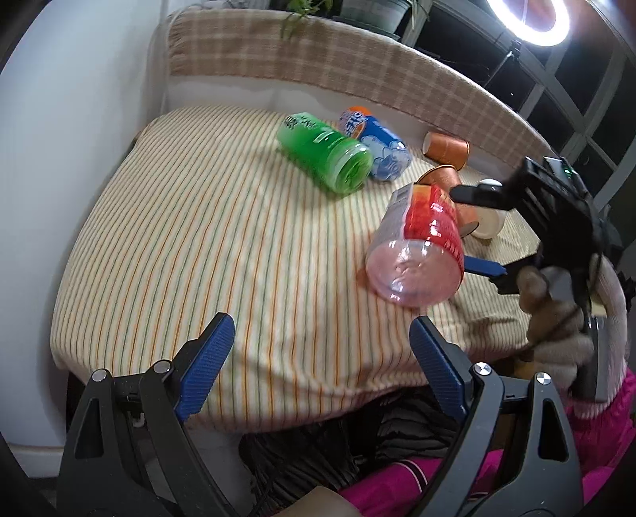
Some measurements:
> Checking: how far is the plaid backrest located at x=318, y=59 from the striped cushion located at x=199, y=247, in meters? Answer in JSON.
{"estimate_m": 0.364}
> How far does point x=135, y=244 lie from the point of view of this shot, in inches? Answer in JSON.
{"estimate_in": 7.1}
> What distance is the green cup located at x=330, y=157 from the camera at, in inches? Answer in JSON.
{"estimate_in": 10.0}
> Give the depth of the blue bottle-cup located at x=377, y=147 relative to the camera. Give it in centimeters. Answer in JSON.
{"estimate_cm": 29.5}
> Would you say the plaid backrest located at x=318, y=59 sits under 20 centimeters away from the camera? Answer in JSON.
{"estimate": false}
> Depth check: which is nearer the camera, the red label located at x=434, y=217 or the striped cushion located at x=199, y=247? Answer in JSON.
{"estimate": "red label"}
